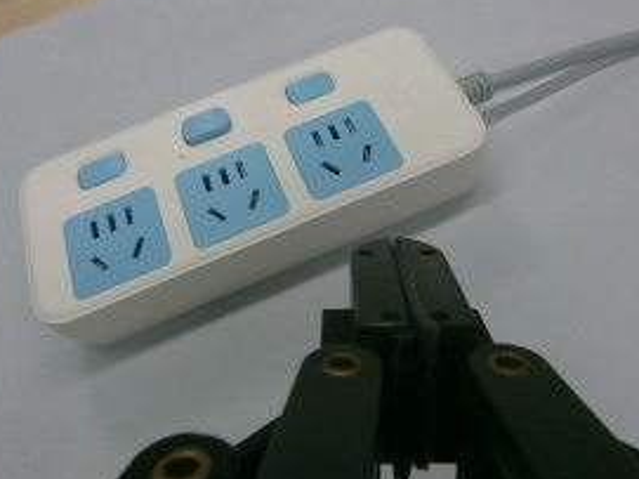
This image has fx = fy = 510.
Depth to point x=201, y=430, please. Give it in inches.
6.7 in
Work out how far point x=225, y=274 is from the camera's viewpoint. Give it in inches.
7.1 in
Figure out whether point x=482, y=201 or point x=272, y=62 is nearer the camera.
Point x=482, y=201
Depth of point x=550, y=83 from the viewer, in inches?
8.6 in
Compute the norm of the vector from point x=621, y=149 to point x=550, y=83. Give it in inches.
1.7 in
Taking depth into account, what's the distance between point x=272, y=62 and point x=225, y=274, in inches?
4.7 in
